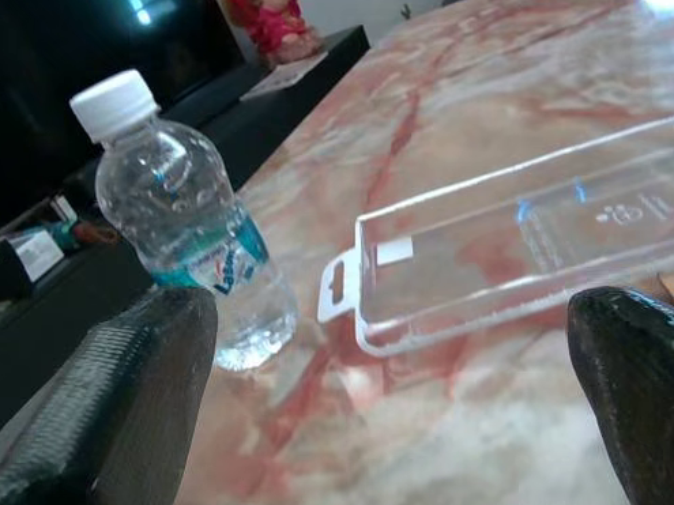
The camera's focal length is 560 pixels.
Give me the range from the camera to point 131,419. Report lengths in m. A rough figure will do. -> about 0.06 m
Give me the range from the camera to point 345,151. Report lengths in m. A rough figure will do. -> about 0.43 m
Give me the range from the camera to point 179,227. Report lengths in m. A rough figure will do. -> about 0.21 m
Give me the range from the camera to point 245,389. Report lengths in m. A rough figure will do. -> about 0.24 m
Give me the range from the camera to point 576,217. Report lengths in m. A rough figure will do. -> about 0.24 m
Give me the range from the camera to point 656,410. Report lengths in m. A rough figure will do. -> about 0.07 m
